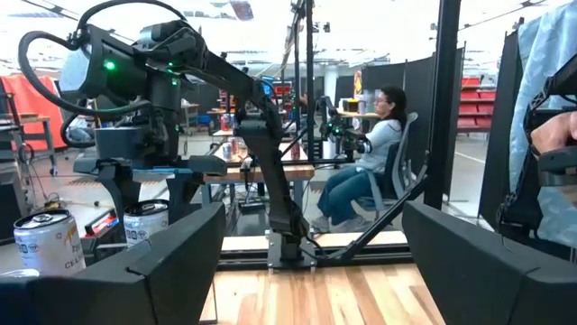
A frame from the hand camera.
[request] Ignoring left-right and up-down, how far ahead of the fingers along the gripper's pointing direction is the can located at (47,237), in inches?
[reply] 7.2 in
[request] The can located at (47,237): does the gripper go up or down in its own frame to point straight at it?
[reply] Down
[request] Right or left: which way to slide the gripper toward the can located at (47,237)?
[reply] Left
